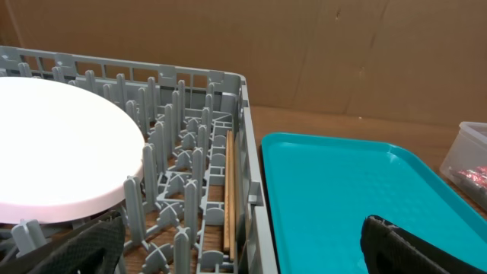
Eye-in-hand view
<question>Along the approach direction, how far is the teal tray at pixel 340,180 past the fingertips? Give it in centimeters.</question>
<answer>About 26 cm</answer>
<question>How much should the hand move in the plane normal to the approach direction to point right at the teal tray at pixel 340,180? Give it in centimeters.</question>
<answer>Right by 16 cm / down by 16 cm</answer>
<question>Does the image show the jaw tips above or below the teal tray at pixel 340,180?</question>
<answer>Below</answer>
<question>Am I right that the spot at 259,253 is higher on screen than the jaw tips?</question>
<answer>No</answer>
